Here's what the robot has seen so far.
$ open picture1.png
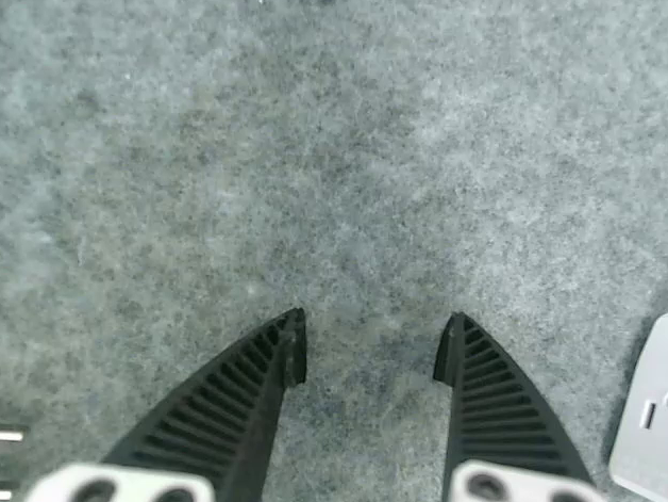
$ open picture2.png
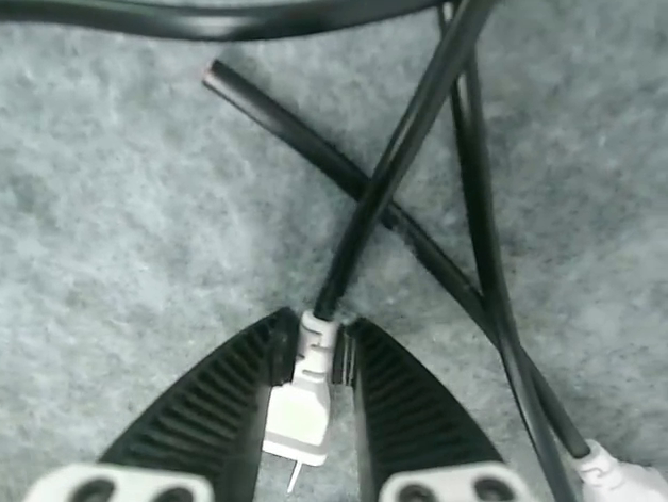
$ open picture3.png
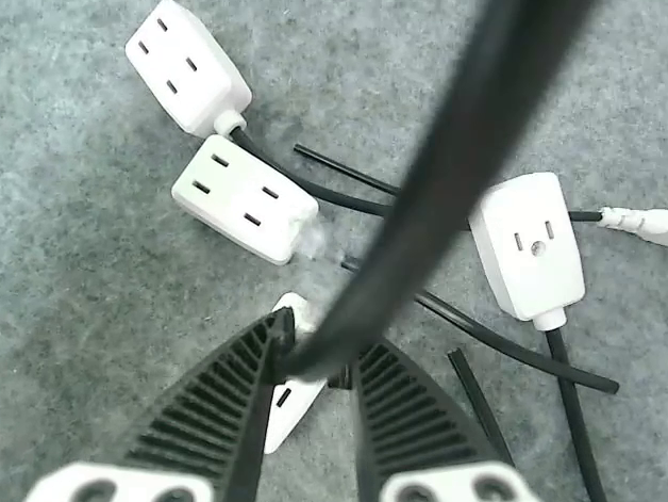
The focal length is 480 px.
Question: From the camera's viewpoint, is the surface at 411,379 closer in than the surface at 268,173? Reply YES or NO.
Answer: YES

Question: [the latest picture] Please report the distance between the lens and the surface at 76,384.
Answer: ~17.9 centimetres

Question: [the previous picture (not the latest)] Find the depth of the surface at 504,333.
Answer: ~11.0 centimetres

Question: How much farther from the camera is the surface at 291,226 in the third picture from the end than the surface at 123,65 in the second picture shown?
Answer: 3.9 centimetres

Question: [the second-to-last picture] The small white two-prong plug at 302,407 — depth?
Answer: ~12.1 centimetres

